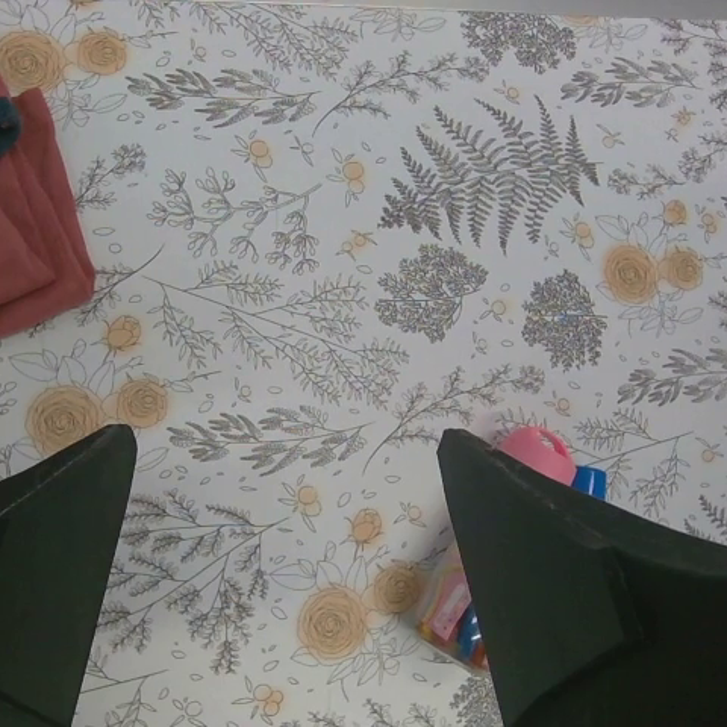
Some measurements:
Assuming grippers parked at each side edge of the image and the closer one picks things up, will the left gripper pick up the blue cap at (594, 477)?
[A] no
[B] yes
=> A
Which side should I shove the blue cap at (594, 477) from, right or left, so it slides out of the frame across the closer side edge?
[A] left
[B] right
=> A
